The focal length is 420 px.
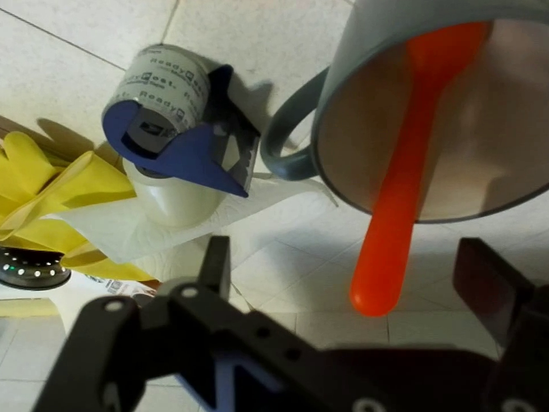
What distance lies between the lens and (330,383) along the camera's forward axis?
0.074 m

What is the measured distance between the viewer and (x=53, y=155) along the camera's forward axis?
0.325 meters

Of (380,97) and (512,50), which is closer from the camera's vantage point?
(512,50)

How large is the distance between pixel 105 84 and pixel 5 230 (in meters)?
0.164

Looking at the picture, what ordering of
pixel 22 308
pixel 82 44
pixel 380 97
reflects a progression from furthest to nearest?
1. pixel 22 308
2. pixel 82 44
3. pixel 380 97

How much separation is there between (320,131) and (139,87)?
0.115 meters

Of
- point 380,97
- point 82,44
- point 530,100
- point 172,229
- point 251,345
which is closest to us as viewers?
point 251,345

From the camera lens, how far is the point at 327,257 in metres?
0.415

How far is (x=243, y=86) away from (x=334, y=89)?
0.132 metres

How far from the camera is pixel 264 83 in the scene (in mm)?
259

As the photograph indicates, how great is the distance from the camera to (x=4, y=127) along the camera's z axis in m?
0.314

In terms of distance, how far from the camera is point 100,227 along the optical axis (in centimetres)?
29.8

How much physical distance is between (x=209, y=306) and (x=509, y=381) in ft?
0.220

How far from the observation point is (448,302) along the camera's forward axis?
46.7cm

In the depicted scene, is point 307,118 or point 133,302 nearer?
point 133,302

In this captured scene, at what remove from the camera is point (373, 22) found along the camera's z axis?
15.2 centimetres

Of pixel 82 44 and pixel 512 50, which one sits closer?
pixel 512 50

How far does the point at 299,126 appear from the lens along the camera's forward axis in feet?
0.939

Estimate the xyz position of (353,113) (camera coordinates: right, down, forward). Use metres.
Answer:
(0.032, -0.037, 0.171)

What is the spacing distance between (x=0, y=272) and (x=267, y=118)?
29.4 cm

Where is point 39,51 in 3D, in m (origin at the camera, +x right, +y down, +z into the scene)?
(-0.146, -0.096, 0.257)

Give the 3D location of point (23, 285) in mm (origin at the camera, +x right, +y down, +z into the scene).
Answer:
(-236, 75, 388)

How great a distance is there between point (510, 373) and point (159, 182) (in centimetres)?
22.5
